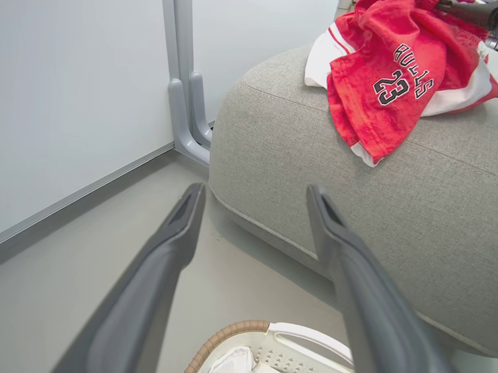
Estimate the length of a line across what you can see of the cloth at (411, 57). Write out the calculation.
Actual size ≈ 19.3 cm
Edge pixels: (328, 104), (471, 24)
Size in pixels = sqrt((471 - 328)^2 + (104 - 24)^2) = 164 px
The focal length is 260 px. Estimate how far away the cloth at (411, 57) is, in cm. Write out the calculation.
Depth = focal length * actual size / size in pixels = 260 * 19.3 / 164 = 30.6 cm
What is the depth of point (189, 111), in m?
0.67
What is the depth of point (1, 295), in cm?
38.2
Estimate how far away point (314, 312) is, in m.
0.43
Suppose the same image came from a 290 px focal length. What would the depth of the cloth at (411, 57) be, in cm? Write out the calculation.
Depth = focal length * actual size / size in pixels = 290 * 19.3 / 164 = 34.1 cm
